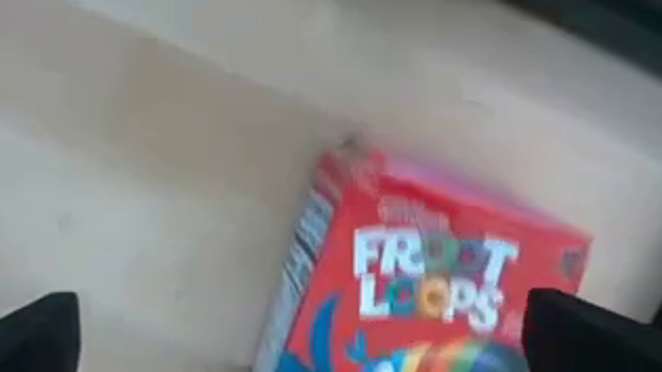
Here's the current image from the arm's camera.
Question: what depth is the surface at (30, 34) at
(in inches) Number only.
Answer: 8.0

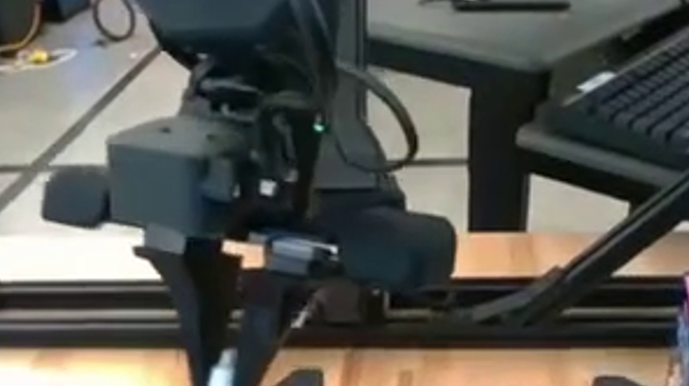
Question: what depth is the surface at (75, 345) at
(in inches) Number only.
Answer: 24.3

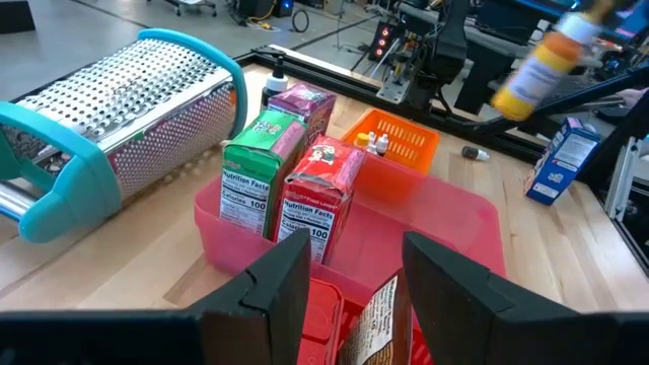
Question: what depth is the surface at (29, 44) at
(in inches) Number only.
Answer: 93.7

